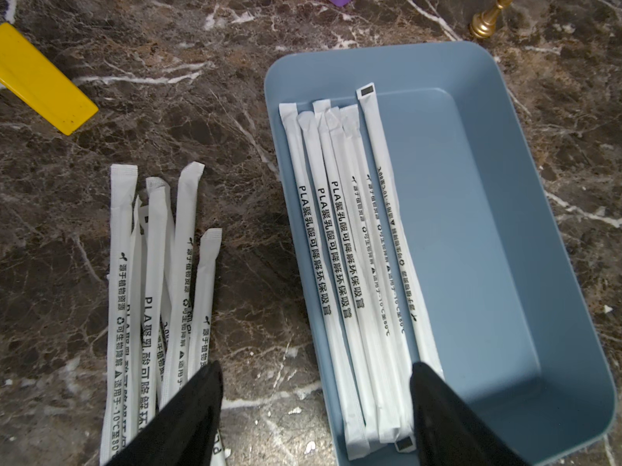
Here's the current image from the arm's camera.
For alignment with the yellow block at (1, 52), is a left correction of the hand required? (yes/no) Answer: yes
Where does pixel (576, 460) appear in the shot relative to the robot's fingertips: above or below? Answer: Pixel (576, 460) appears below the robot's fingertips in the shot.
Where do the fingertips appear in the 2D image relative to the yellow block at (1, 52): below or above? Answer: In the 2D image, the fingertips are below the yellow block at (1, 52).
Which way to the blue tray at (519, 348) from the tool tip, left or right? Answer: Right.
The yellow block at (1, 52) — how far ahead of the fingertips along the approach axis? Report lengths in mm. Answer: Roughly 125mm.
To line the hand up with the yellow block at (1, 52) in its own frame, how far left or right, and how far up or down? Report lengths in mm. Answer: You'd move 188mm left and 105mm up.
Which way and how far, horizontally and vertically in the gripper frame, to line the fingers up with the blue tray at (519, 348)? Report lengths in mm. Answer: Shift 165mm right and 85mm down.
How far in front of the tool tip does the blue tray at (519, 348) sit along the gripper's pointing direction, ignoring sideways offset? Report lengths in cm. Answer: About 8.0cm, forward only.
